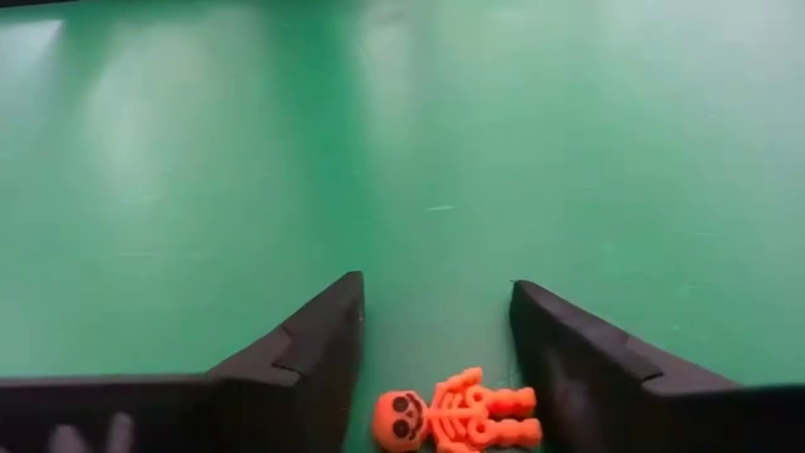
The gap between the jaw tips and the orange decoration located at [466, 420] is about 3.2 cm.
